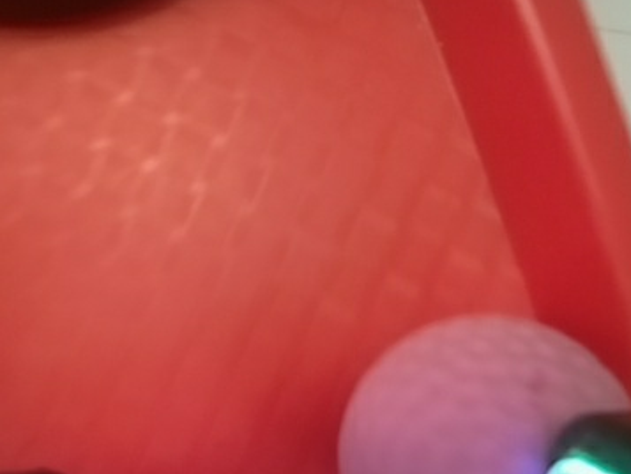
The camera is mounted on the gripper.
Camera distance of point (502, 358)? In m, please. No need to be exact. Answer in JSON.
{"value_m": 0.07}
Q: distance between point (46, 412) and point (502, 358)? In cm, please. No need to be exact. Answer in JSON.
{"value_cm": 7}
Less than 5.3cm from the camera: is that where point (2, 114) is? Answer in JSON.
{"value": false}
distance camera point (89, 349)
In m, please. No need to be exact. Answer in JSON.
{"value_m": 0.09}
